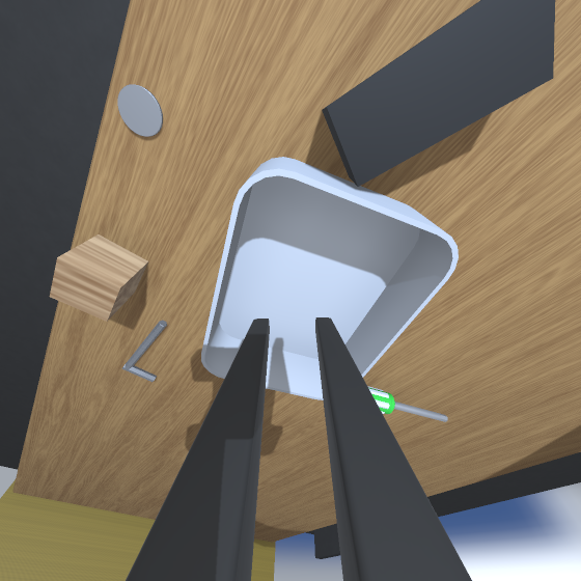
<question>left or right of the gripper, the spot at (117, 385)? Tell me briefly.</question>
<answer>Hmm, left.</answer>
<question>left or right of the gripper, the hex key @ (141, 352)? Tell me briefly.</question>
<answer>Hmm, left.</answer>
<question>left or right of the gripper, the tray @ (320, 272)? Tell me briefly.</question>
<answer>Hmm, right.</answer>
